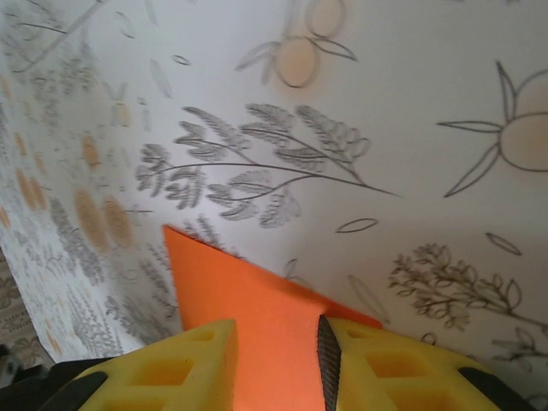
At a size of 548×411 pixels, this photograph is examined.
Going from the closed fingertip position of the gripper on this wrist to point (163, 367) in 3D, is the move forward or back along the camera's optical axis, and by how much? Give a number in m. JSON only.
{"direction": "back", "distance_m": 0.024}

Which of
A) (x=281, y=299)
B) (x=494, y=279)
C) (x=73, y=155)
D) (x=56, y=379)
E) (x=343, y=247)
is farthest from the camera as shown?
(x=73, y=155)

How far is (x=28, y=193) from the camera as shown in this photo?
293 millimetres

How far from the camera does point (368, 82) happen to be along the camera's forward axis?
0.064m

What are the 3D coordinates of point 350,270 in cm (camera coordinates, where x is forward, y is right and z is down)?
(8.1, 1.8, 1.6)

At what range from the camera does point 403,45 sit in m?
0.058

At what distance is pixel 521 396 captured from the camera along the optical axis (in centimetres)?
6.3

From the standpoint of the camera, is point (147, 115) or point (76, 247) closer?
point (147, 115)

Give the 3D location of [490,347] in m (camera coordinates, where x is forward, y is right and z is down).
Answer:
(0.064, 0.042, 0.028)

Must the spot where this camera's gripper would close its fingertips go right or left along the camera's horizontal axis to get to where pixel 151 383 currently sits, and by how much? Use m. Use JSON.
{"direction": "left", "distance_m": 0.027}

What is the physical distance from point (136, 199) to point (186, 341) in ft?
0.299

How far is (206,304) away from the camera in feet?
0.444

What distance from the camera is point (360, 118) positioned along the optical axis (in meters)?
0.068

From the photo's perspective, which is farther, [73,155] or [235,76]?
[73,155]

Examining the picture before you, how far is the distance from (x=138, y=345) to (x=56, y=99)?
15.6cm

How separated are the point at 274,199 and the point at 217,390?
0.048 m

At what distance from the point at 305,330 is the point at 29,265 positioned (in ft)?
1.492

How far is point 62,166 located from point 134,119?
0.110m

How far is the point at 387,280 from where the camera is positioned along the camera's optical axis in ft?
0.247

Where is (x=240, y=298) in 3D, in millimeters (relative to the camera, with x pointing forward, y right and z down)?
(117, -13, 33)

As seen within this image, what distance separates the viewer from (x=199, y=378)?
0.061 meters

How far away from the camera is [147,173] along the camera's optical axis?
13.5 cm

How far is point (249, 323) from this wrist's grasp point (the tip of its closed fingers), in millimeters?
28

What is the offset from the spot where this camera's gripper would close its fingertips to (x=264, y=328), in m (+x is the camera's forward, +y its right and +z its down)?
(0.020, -0.005, 0.006)

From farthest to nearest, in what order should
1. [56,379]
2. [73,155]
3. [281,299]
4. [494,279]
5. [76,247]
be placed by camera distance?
[76,247] → [73,155] → [56,379] → [281,299] → [494,279]

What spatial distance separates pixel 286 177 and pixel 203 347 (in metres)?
0.044

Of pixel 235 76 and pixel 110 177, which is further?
pixel 110 177
